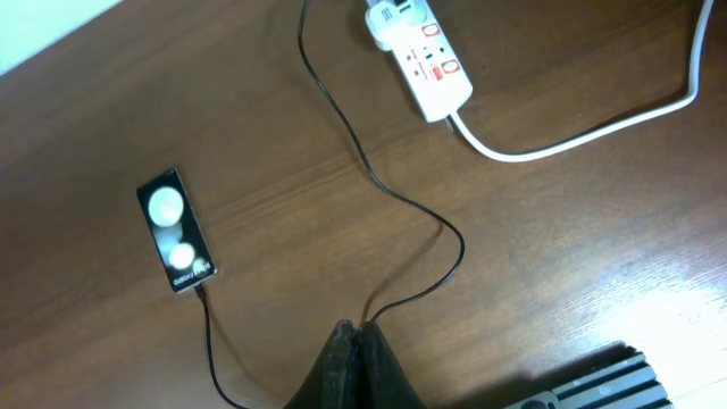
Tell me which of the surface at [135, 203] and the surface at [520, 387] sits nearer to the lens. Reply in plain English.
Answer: The surface at [520, 387] is nearer the lens.
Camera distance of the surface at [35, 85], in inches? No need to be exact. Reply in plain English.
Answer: Roughly 23 in from the viewpoint.
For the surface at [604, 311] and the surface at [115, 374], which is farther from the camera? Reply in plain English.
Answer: The surface at [115, 374] is farther.
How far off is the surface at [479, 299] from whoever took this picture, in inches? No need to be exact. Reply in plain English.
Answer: 17 in.
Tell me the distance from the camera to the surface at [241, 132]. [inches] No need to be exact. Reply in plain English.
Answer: 20 in, roughly.
